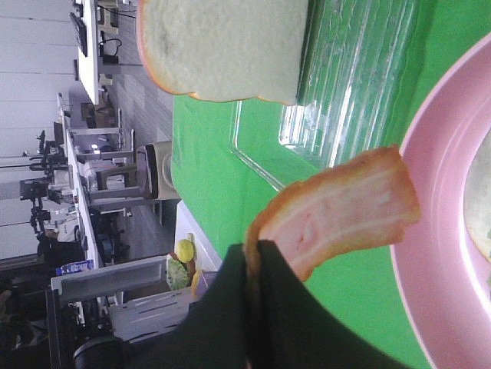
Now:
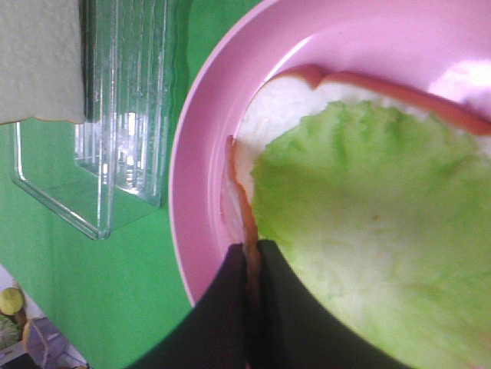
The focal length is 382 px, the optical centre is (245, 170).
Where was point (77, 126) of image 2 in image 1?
[288, 108]
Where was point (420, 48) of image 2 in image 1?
out of view
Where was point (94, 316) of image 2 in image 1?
hidden
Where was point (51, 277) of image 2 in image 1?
[238, 238]
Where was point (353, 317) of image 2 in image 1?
out of view
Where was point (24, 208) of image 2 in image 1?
[223, 175]
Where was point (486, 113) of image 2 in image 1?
out of view
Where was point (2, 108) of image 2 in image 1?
[236, 87]
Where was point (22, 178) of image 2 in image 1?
[237, 149]
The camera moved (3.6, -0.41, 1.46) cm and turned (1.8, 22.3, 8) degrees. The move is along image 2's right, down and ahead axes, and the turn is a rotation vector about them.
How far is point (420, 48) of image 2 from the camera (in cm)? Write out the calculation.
In image 1: out of view, so can't triangulate
Depth ≈ 14.5 cm
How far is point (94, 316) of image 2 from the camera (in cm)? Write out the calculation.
In image 1: hidden, so can't triangulate
Depth ≈ 36.7 cm
